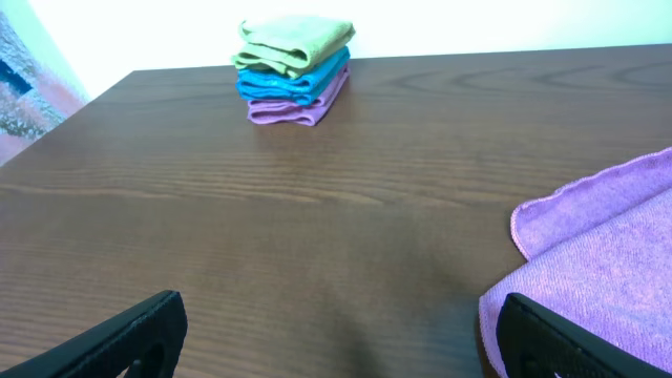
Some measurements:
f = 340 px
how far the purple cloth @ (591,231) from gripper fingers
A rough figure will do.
It measures 250 millimetres.

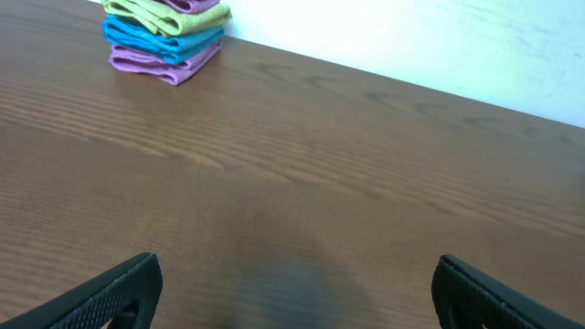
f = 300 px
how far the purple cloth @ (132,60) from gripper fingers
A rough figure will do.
It measures 410 millimetres.

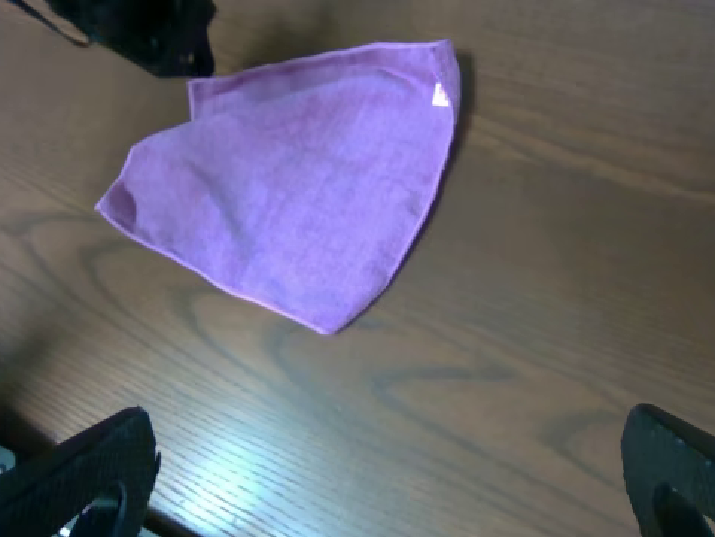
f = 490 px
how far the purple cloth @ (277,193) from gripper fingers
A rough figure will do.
It measures 381 millimetres.

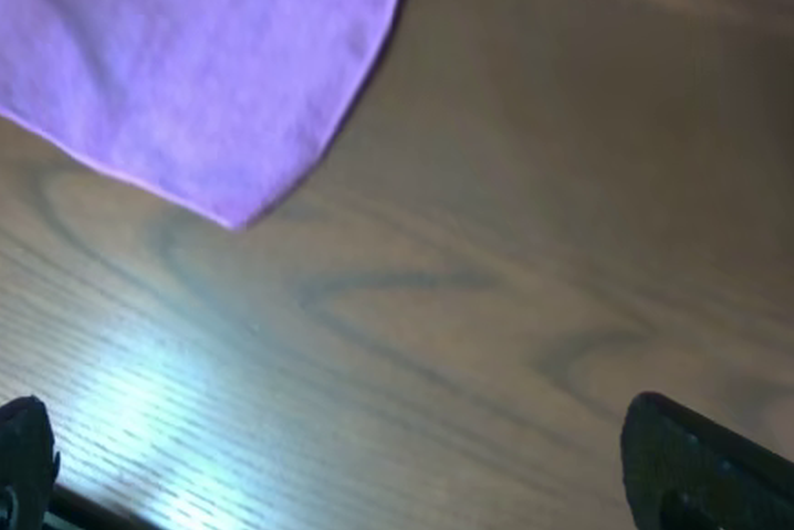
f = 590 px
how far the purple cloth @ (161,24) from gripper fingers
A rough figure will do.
It measures 342 millimetres.

